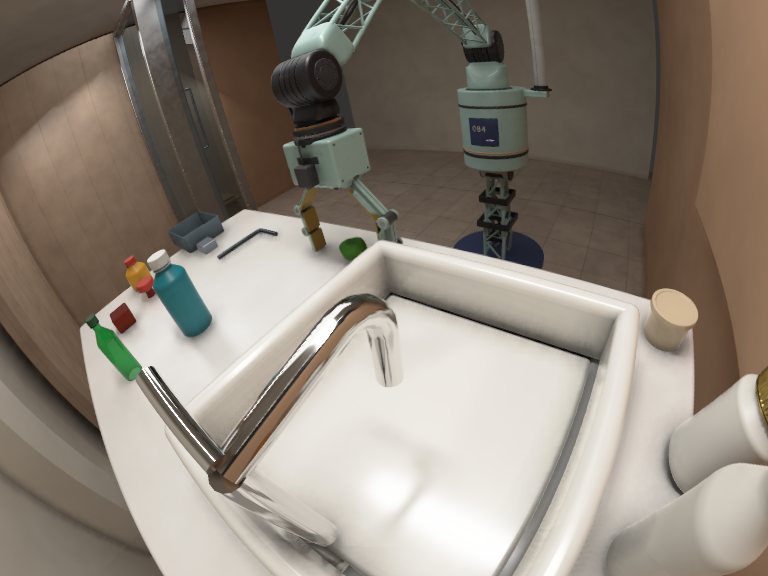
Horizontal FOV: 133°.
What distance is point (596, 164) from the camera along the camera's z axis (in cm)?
301.4

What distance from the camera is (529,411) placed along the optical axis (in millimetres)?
300

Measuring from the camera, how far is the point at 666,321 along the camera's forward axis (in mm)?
299

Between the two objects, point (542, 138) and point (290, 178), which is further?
point (290, 178)

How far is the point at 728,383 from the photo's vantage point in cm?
36.0

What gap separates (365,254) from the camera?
463 millimetres

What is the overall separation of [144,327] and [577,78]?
397.8 centimetres

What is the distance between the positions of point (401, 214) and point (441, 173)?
1049mm

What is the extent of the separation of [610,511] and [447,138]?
4.463 meters

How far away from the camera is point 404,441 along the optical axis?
0.305m

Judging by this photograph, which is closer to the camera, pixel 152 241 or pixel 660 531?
pixel 660 531

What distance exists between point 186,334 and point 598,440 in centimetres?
61.7

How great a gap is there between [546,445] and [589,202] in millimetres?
2873

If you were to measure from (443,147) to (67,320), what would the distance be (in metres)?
4.481

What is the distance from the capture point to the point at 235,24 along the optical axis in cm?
260.3

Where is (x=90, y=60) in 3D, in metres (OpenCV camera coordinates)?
(-1.906, -1.477, 1.148)

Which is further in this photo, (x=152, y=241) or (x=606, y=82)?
(x=606, y=82)

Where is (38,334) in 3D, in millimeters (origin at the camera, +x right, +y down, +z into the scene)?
(-1490, 201, 847)

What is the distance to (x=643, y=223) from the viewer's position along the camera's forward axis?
2.035 metres

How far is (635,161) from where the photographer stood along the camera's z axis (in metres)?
2.678

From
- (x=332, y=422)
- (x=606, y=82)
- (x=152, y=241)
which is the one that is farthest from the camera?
(x=606, y=82)

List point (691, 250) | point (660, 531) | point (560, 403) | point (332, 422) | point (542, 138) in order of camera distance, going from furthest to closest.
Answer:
point (542, 138) > point (691, 250) > point (332, 422) > point (560, 403) > point (660, 531)

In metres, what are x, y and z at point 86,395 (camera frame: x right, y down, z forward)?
(-1.372, 0.496, 1.022)
